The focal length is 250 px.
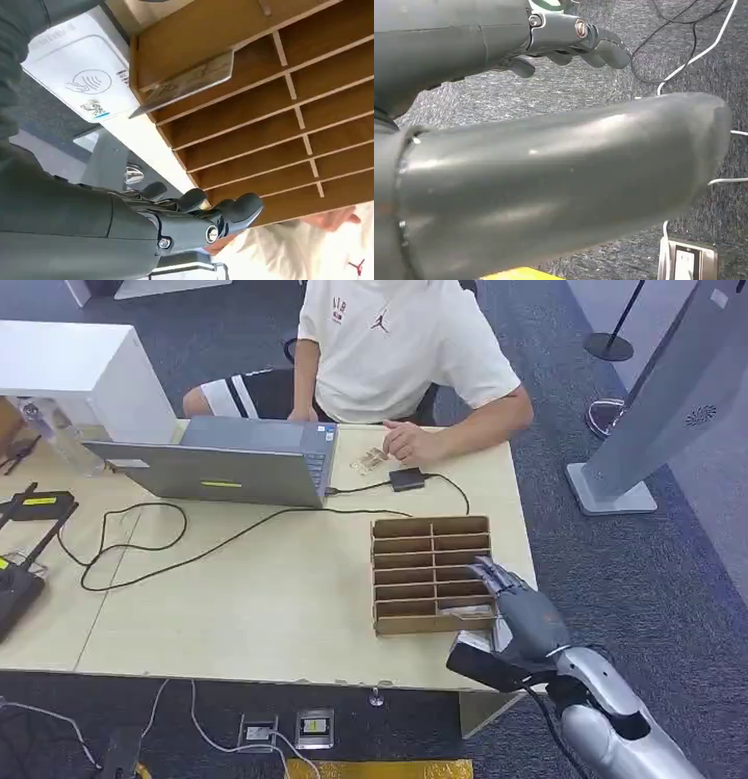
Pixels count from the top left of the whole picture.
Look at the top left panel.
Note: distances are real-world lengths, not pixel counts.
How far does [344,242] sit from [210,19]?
73.1 cm

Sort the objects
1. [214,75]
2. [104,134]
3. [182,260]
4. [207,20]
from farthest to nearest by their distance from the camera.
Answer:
[182,260] → [104,134] → [207,20] → [214,75]

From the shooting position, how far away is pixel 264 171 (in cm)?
21.0

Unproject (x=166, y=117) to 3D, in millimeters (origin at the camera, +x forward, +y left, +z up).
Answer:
(189, 16, 17)

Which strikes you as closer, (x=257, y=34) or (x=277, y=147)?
(x=257, y=34)

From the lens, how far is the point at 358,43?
14.8cm

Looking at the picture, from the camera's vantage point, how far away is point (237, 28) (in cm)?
15.7

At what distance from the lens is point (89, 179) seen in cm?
140.7

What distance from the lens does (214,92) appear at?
179 millimetres

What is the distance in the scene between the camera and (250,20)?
0.507ft

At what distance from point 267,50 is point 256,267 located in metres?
0.618

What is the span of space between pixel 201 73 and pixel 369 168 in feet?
0.512

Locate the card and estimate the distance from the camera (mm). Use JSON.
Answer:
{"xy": [187, 82], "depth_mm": 144}

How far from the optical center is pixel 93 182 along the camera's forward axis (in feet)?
4.527

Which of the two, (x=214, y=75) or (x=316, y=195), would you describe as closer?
(x=214, y=75)

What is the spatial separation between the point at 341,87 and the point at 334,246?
656mm

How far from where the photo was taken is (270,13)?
0.484ft

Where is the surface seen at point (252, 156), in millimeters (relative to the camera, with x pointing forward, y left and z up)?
(222, -57, -14)

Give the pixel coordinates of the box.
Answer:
[312, 86]
